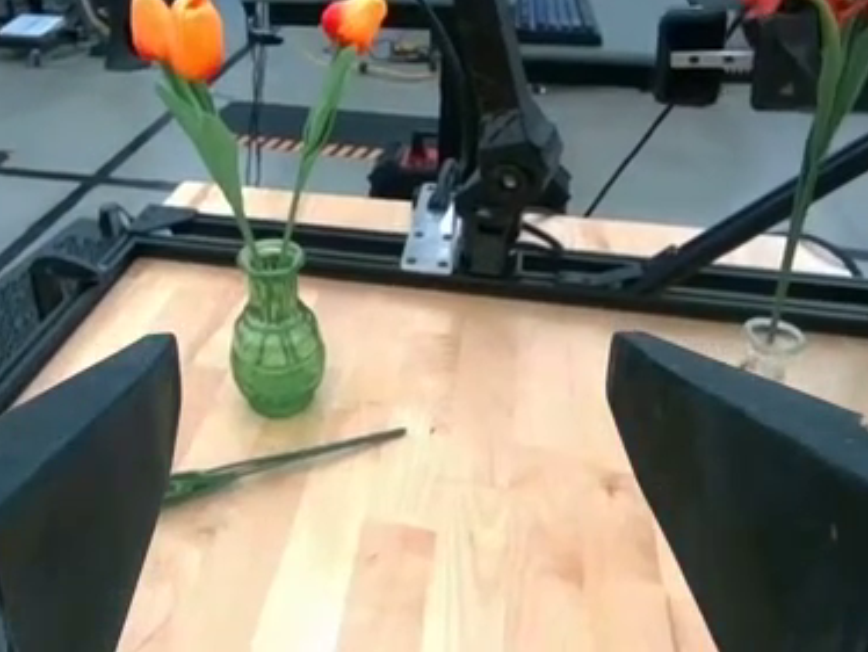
### How far must you still advance to be level with the orange tulip near (351, 22) (m)?
Approximately 0.382 metres

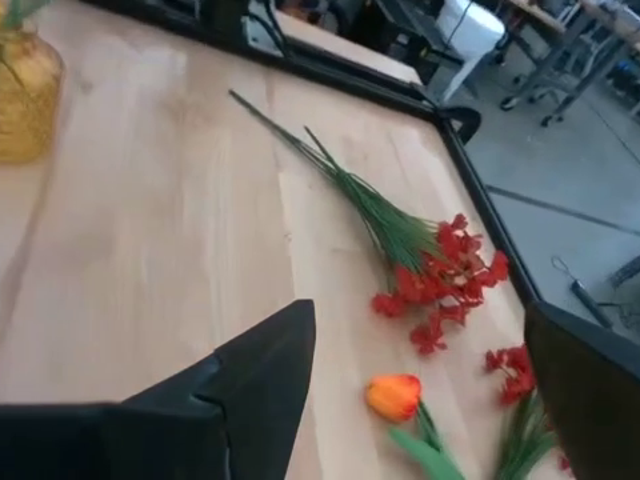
### How far must you still advance to be level with the yellow vase near (6, 64) (m)?
Approximately 0.199 metres

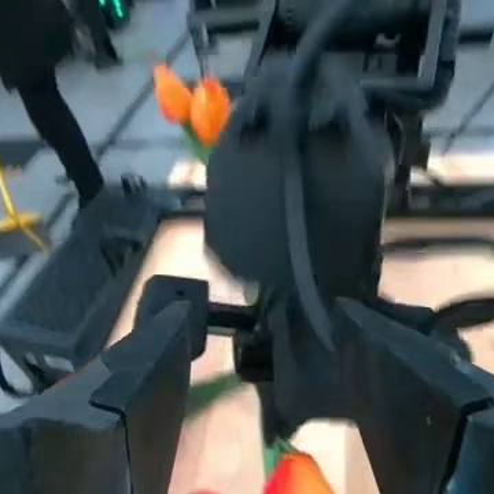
### How far must you still advance to be level with the orange tulip near (212, 102) (m)?
Approximately 0.250 metres

